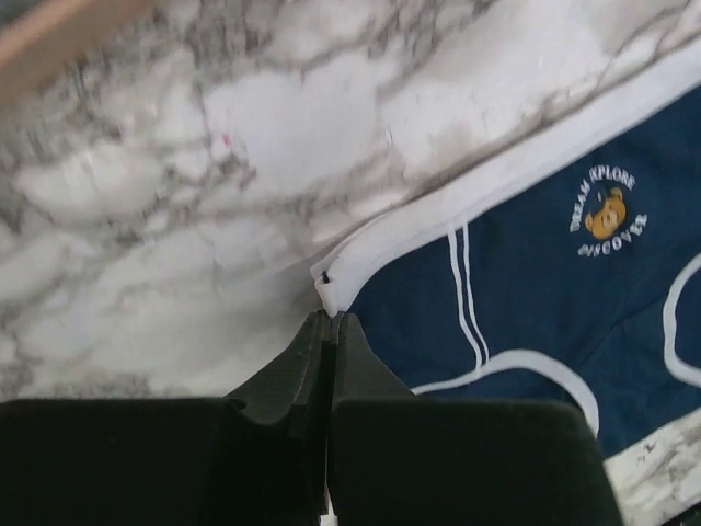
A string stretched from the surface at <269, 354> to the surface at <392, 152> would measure 4 inches.
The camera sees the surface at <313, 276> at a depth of 6 inches.
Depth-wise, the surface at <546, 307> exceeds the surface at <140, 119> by 3 inches.
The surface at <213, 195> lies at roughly 6 inches from the camera.
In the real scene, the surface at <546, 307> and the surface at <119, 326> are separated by 7 inches, point to point.
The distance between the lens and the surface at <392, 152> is 6 inches.
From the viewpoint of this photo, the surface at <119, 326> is 6 inches away.
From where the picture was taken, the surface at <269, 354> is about 7 inches away.
